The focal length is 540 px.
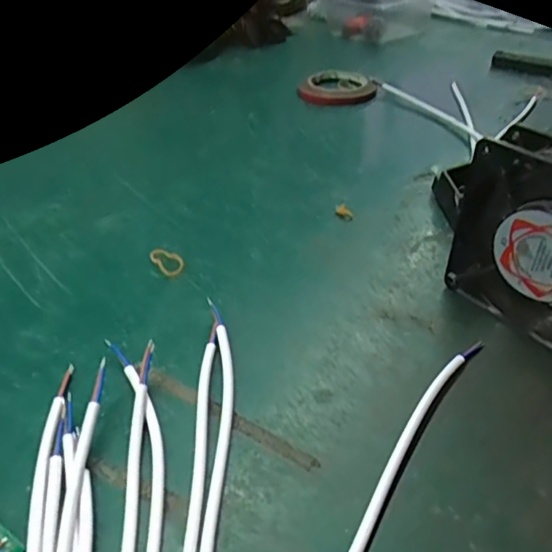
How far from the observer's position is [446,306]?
1.298 feet

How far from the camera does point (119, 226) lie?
48.2 centimetres

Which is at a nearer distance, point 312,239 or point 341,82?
point 312,239

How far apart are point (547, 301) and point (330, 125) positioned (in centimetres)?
39.0

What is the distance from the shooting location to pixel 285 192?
532 mm

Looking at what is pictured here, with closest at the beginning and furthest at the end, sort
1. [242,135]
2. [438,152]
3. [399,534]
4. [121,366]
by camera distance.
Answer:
[399,534], [121,366], [438,152], [242,135]

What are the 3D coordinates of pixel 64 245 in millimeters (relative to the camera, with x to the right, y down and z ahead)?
(-182, -26, 461)

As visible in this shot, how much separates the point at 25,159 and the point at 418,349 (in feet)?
1.595

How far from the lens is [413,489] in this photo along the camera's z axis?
279 mm

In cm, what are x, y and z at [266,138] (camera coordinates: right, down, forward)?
(-1.1, -16.4, 63.6)

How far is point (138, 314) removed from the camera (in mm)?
391

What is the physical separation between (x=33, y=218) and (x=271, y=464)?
342mm

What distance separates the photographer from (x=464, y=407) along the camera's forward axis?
32.1cm

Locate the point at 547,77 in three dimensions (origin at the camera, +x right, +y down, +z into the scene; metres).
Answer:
(0.424, -0.309, 0.836)

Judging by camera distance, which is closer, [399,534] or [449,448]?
[399,534]

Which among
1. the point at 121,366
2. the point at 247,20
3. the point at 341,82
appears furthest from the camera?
the point at 247,20

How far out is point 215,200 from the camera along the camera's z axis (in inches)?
20.47

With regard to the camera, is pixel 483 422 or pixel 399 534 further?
pixel 483 422

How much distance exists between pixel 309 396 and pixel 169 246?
195 millimetres

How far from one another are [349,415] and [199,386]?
9.1cm

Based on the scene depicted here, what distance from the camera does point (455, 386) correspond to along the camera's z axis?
0.333 m

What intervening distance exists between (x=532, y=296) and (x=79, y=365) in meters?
0.298

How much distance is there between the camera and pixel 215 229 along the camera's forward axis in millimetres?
478
